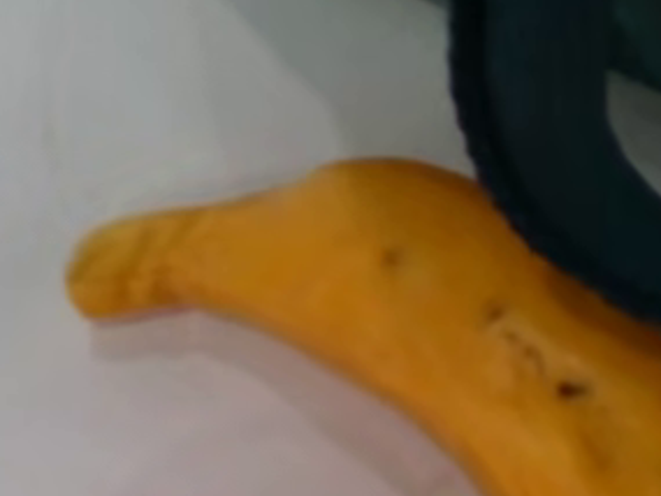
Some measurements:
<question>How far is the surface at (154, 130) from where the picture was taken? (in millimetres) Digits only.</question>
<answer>226</answer>
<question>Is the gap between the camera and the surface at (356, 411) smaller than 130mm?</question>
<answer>no</answer>
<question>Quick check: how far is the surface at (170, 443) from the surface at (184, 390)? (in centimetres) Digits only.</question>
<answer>0.8</answer>
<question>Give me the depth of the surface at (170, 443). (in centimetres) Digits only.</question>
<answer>21.1</answer>
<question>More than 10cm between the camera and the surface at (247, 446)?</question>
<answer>yes</answer>
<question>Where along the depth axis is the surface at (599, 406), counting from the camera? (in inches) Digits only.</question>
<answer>6.8</answer>
